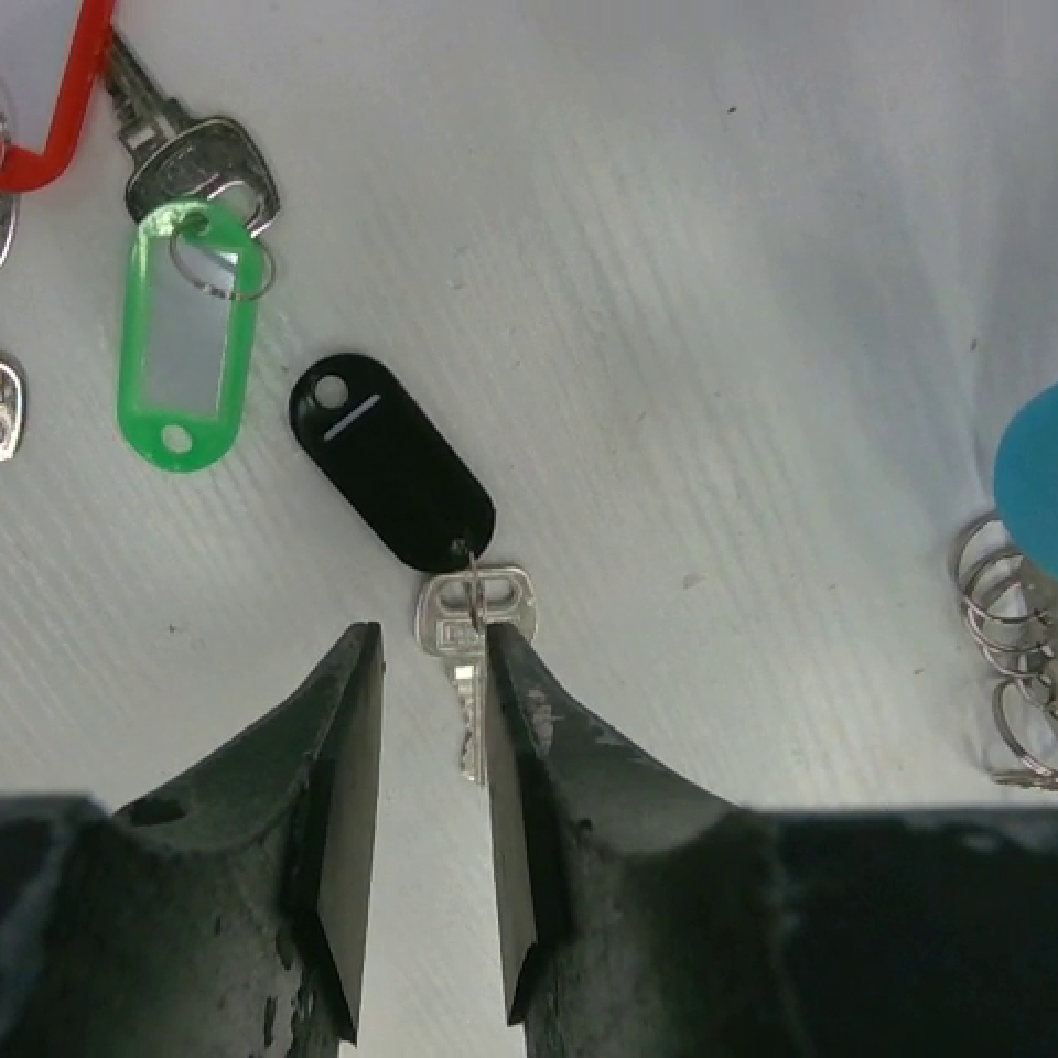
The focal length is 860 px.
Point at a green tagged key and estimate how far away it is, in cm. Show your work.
Position in the image: (201, 274)
Opposite edges: (161, 466), (213, 203)
Span in the image = √((213 − 161)² + (466 − 203)²) = 268 px
Physical span ≈ 4.8 cm
Depth = focal length × physical span ÷ span in the image = 860 × 4.8 ÷ 268 = 15.4 cm
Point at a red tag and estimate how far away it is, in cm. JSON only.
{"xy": [36, 54], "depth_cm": 13.3}
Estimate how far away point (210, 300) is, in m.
0.15
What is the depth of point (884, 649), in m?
0.19
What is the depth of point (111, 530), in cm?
16.5
